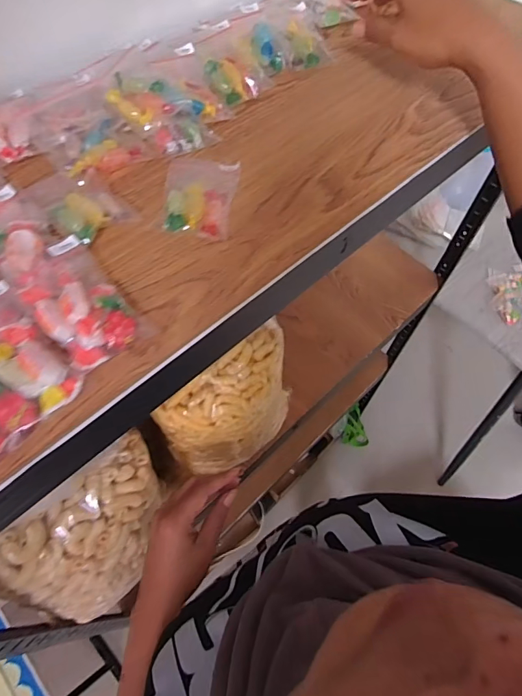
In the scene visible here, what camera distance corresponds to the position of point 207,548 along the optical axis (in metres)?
0.408

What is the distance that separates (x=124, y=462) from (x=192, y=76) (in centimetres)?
39.0

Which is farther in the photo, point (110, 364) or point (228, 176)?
point (228, 176)

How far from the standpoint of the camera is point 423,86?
42.2cm

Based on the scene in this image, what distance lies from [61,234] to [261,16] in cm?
32.6

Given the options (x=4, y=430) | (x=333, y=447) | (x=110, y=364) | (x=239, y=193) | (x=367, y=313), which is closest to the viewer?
(x=4, y=430)

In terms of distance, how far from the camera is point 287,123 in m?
0.395

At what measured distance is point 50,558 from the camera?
393 millimetres

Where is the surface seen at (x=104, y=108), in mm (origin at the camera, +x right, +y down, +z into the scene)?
(-137, -210, 370)

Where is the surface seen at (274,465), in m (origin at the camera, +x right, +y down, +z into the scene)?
(0.032, 0.285, 1.026)

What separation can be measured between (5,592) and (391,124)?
562 mm

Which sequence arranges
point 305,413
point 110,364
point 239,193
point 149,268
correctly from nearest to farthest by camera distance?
1. point 110,364
2. point 149,268
3. point 239,193
4. point 305,413

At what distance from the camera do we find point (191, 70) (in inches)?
16.13

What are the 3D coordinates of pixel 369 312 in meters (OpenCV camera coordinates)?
(0.213, -0.070, 0.833)

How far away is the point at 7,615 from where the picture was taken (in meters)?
0.542

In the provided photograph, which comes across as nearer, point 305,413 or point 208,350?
point 208,350

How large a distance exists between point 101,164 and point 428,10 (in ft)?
0.935

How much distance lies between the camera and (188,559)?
39.2 cm

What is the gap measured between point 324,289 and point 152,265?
0.581 meters

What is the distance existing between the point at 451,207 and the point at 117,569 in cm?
108.4

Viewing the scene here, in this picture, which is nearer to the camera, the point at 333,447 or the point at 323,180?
the point at 323,180

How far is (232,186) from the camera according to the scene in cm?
34.0

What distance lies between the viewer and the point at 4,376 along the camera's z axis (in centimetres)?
23.8
